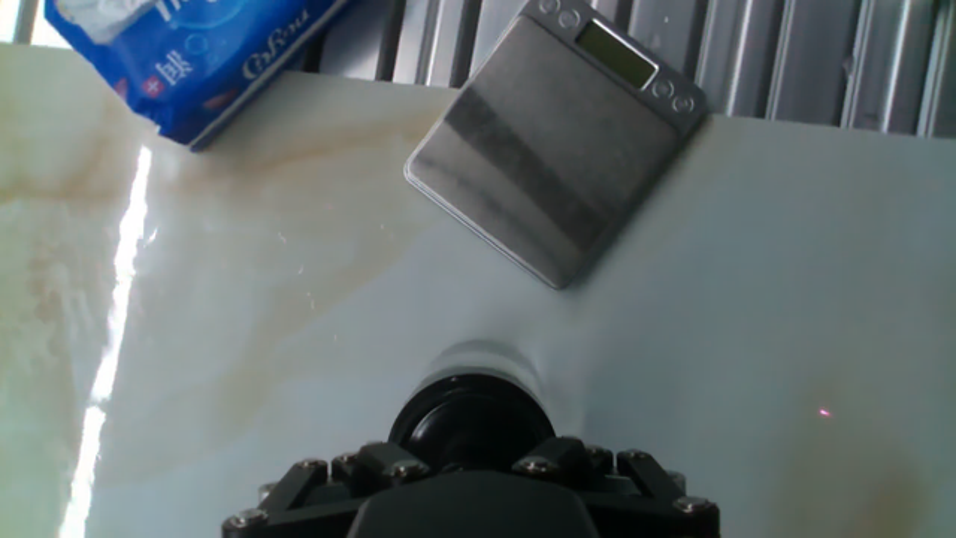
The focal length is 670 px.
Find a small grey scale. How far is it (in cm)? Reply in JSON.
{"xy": [565, 126], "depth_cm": 34.0}
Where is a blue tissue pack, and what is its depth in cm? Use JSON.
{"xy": [187, 54], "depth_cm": 31.7}
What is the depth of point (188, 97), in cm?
32.0
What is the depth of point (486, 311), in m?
0.354
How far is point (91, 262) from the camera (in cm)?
36.2
